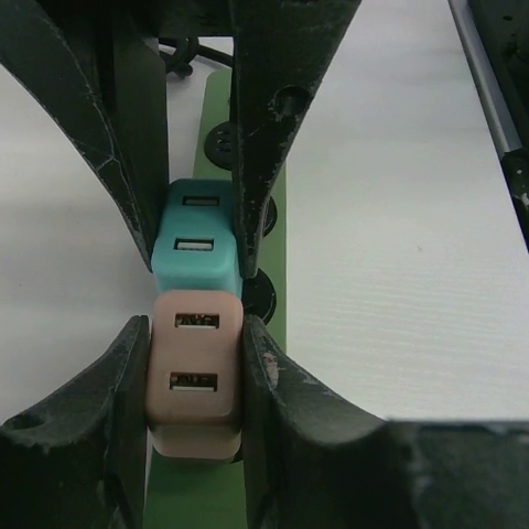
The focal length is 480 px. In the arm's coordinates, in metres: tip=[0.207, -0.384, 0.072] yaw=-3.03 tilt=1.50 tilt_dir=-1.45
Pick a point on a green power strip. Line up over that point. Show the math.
Green power strip: at (194, 490)
Going straight down, the gripper lands at: (197, 325)
Error right in the image ≈ -0.006 m
Error up in the image ≈ -0.041 m
Image right, in the arm's axes = (cos(yaw), sin(yaw)) = (cos(-3.03), sin(-3.03)) = (-0.994, -0.111)
Image up, in the arm's axes = (-sin(yaw), cos(yaw)) = (0.111, -0.994)
Move = error right * image right + error up * image up = -0.006 * (-0.994, -0.111) + (-0.041) * (0.111, -0.994) = (0.001, 0.041) m
Goal = tip + move = (0.207, -0.384) + (0.001, 0.041) = (0.208, -0.343) m
Distance to move = sqrt(0.001^2 + 0.041^2) = 0.041 m
Lined up before the move (within 0.02 m)? 0.041 >= 0.02, so no
